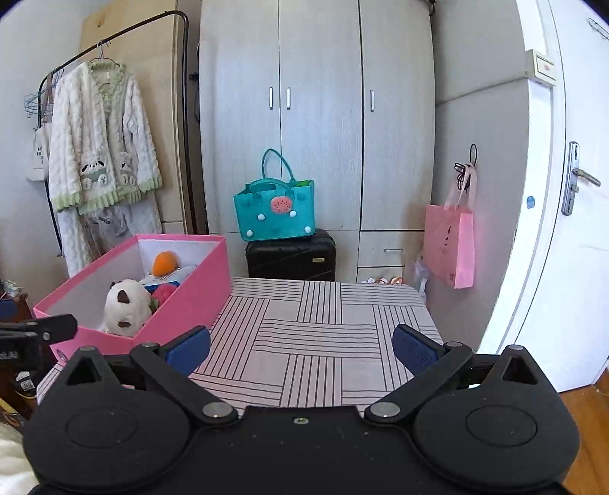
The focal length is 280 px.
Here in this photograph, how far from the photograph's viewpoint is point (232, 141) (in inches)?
44.19

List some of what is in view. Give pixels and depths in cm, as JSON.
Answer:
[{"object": "pink paper bag", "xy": [450, 247], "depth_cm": 90.7}, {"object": "box", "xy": [190, 300], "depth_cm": 35.6}, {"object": "teal bag", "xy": [274, 213], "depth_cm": 107.6}, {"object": "white plush", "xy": [128, 304], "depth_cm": 33.4}, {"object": "black suitcase", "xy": [291, 259], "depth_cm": 110.4}, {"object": "grey wardrobe", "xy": [319, 114], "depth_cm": 107.9}]

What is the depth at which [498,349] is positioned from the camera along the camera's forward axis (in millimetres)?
771

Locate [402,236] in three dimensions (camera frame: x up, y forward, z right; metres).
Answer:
(0.139, 1.315, 0.493)

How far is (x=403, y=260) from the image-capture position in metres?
1.370

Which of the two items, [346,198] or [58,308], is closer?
[58,308]

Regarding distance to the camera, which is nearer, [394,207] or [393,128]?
[393,128]

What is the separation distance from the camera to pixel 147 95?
108.1 centimetres

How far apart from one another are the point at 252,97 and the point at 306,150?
13.12 inches

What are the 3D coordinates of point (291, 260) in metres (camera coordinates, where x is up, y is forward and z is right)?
(0.018, 1.106, -0.035)

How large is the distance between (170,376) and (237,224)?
125.7 cm

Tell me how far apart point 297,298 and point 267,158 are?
2.739ft

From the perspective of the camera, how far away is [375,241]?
132.7cm

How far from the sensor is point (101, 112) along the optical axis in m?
0.813

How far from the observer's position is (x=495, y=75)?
578 mm

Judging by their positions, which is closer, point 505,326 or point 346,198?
point 505,326

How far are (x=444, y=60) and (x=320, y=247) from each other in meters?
1.048

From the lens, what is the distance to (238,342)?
0.402 m
